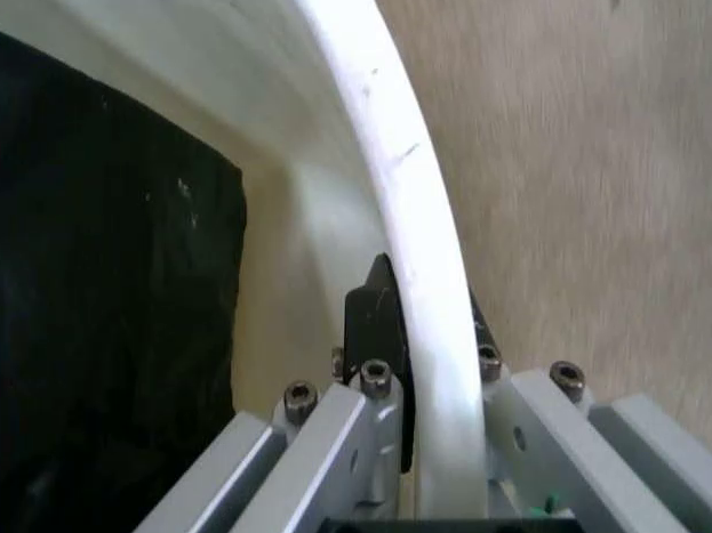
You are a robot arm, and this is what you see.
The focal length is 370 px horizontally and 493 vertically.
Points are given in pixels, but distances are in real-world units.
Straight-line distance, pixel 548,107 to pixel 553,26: 0.066 m.
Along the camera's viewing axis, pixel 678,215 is 0.378 m out.
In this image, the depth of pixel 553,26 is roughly 0.399 m.
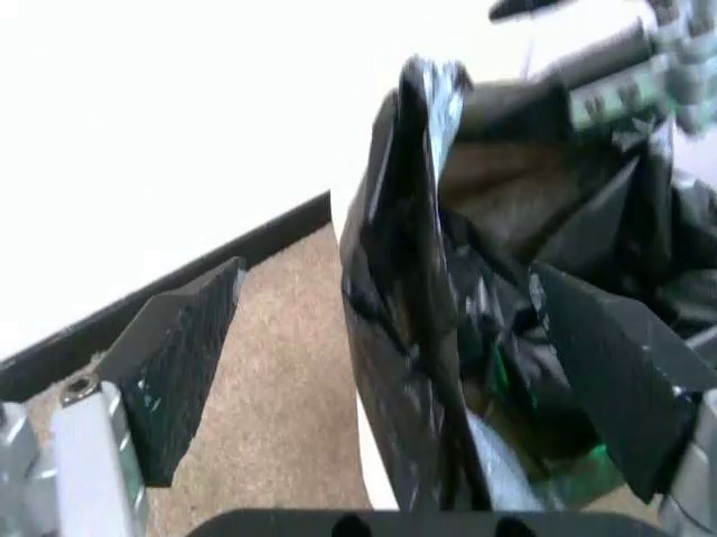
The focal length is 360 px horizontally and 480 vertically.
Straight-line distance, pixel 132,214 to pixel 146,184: 0.036 m.
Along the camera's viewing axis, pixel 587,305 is 0.096 m out.
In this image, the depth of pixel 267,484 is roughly 0.410 m.
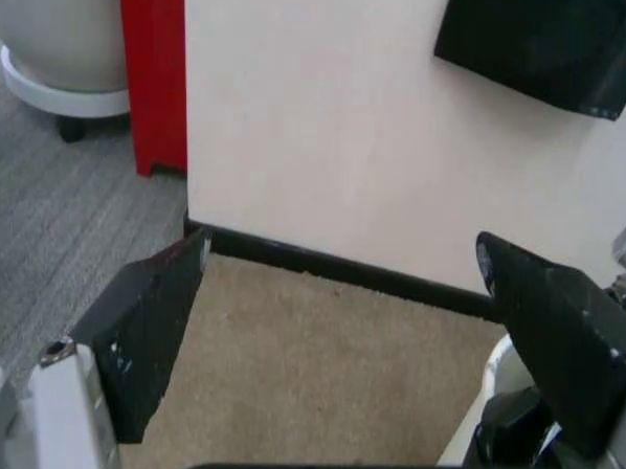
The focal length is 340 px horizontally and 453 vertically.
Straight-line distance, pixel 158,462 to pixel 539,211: 0.755 m.
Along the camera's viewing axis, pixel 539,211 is 0.670 m out.
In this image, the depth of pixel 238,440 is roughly 0.538 m.
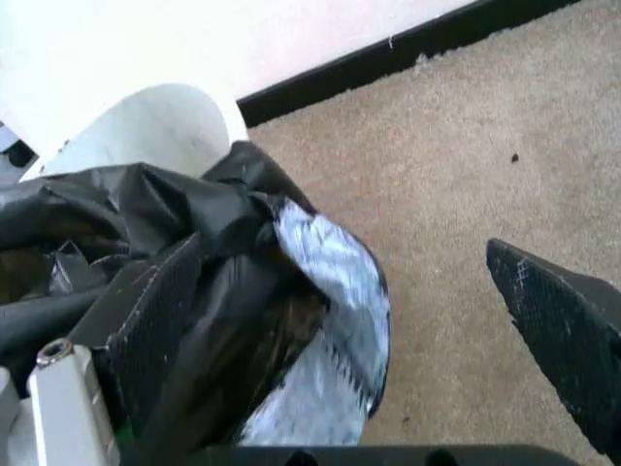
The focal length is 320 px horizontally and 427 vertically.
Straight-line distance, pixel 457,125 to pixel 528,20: 0.190 m.
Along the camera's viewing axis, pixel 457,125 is 0.474 m out.
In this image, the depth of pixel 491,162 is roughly 0.429 m.
